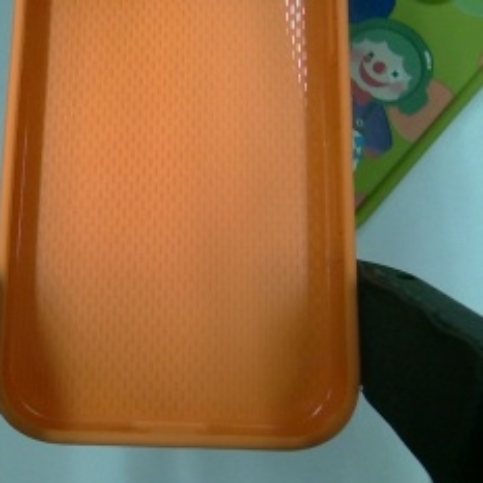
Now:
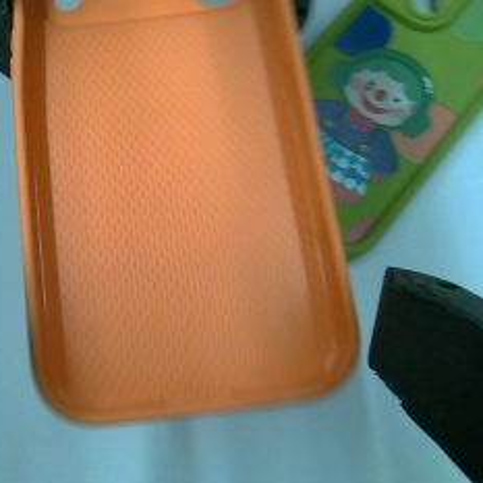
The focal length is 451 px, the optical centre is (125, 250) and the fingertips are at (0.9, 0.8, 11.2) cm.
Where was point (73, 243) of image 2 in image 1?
[57, 230]
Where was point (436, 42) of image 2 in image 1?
[439, 15]
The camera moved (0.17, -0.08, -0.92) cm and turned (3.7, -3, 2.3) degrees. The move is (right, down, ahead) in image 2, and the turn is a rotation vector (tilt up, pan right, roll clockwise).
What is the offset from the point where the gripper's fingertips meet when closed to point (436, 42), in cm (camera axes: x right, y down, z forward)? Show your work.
Match in image 1: (439, 15)
Lens distortion: small
With the camera's turn undone = (439, 15) rotated by (-3.7, 3, -2.3) degrees = (455, 30)
Disparity in x = 455 − 436 = 19 px
Pixels from centre = 455 − 125 = 330 px
Depth = (focal length × move right − pixels from centre × move ahead) / disparity = (451 × 0.17 − 330 × (-0.92)) / 19 = (76.67 − (-303.6)) / 19 = 380.27 / 19 = 20.0 cm
Right of the camera ≈ 13.9 cm
Down from the camera ≈ -9.4 cm
From the fingertips = (right, down, depth) − fingertips = (13.9, -9.4, 20.0) − (0.9, 0.8, 11.2) = (13.0, -10.2, 8.8) cm
Is that point where the fingertips would close? no
